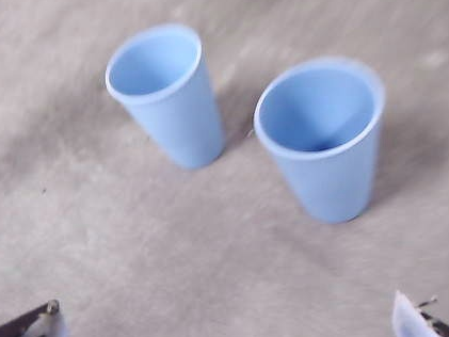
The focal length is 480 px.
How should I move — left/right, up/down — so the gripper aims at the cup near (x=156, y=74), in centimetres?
Left: 6.8 cm and up: 4.1 cm.
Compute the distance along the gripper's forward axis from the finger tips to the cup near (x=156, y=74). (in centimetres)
32.5 cm.
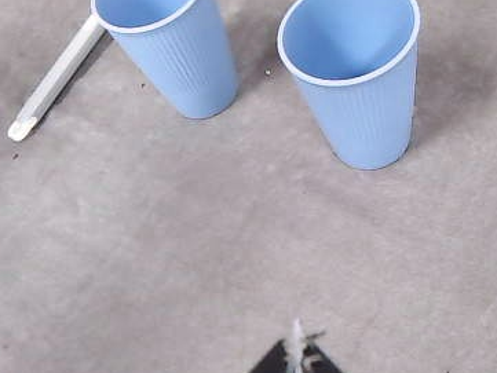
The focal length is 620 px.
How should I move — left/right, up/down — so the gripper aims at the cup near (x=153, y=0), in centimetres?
Left: 10.3 cm and up: 6.8 cm.
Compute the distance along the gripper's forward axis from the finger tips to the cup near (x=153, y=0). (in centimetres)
36.8 cm.
